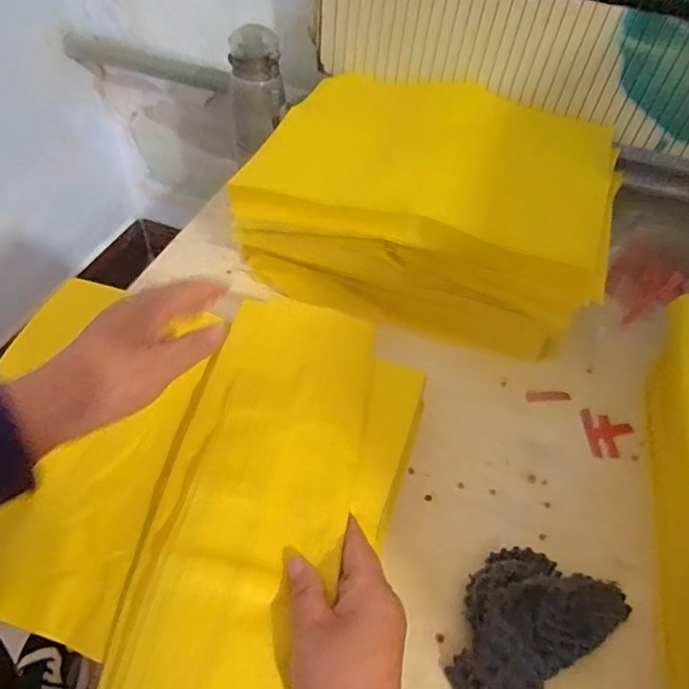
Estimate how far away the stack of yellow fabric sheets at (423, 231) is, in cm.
60.5
